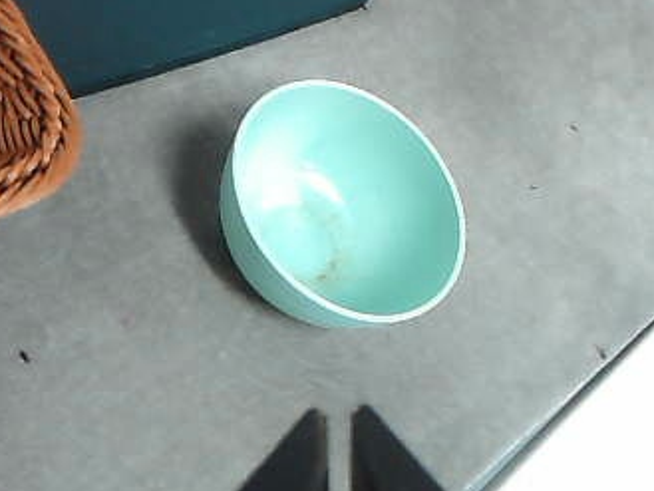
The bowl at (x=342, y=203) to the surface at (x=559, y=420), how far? 16.5 cm
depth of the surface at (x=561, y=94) 61.2 cm
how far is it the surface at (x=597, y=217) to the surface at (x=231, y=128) 25.3 cm
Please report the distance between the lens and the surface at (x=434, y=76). 55.5 cm
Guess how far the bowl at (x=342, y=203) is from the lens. 47.1 cm
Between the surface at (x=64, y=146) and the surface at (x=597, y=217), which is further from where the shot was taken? the surface at (x=597, y=217)
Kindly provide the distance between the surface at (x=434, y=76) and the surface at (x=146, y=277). 24.5 cm
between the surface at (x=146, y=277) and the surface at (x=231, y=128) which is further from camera the surface at (x=231, y=128)
